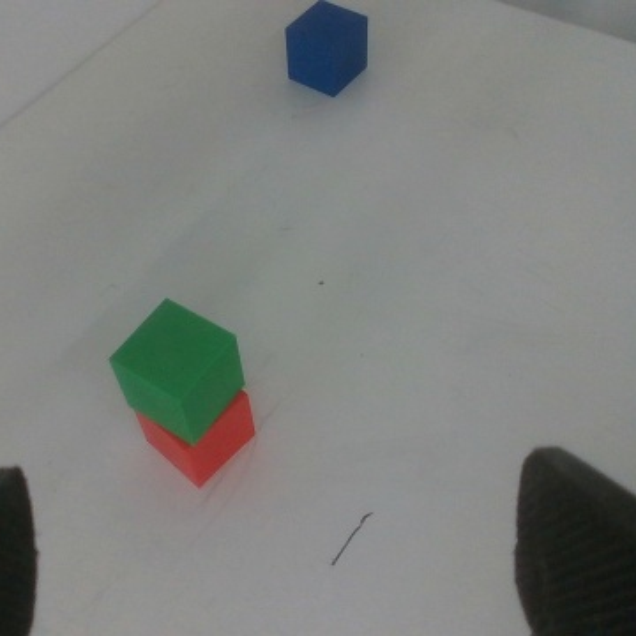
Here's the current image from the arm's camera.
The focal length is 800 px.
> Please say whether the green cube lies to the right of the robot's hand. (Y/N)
N
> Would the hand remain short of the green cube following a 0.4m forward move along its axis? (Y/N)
N
